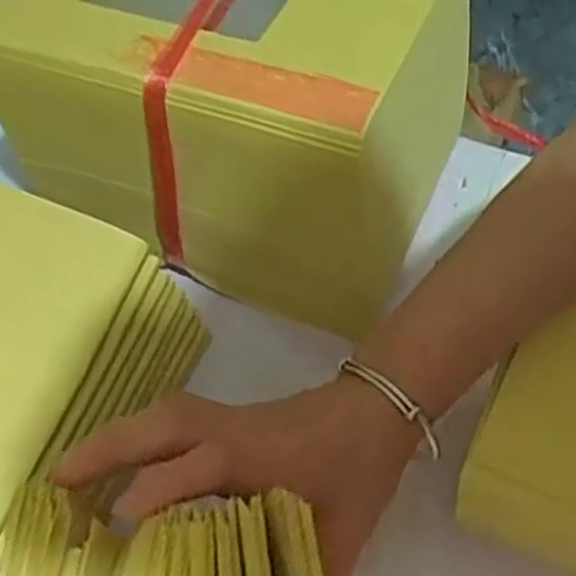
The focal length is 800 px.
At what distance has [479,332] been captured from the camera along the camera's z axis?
14.09 inches

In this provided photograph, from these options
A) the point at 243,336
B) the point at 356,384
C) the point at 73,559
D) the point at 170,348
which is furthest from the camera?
the point at 243,336

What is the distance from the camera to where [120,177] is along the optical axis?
0.447 metres

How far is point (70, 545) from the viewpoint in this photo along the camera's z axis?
27.6cm

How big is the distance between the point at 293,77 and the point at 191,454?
0.171 meters

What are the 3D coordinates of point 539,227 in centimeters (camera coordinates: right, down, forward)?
(10.2, -2.5, 32.0)

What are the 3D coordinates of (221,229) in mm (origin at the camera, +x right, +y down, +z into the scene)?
(-36, -32, 440)

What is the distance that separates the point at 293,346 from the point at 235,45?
0.194m

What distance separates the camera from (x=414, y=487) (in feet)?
1.400

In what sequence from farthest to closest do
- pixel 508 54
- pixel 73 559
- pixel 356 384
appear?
pixel 508 54
pixel 356 384
pixel 73 559

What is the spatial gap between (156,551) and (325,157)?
176 mm

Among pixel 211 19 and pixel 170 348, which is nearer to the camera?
pixel 211 19

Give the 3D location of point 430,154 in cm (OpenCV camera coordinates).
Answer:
(10.7, -10.0, 59.0)

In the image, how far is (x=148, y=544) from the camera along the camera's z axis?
0.273 meters

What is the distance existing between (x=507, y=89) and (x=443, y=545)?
1290 mm

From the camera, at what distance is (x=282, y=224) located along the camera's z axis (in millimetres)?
408

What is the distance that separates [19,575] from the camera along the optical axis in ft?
0.895

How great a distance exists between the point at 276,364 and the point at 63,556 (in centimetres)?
23.4

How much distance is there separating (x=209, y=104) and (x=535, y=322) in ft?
0.577

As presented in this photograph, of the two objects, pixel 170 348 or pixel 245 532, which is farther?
pixel 170 348

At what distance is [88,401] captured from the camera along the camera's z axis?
42.1 cm

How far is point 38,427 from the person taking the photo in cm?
41.1

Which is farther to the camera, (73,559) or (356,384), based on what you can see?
(356,384)
